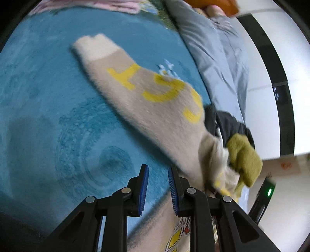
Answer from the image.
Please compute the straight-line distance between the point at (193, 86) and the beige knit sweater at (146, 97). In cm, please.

24.6 centimeters

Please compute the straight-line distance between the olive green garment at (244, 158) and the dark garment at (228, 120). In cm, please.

16.0 centimeters

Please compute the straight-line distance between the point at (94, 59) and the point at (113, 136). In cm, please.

11.7 centimeters

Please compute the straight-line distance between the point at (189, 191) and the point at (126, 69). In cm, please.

18.1 centimeters

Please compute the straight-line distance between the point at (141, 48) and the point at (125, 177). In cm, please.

25.4 centimeters

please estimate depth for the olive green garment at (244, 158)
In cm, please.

34.4 centimeters

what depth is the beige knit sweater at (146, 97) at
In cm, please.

16.8 centimeters

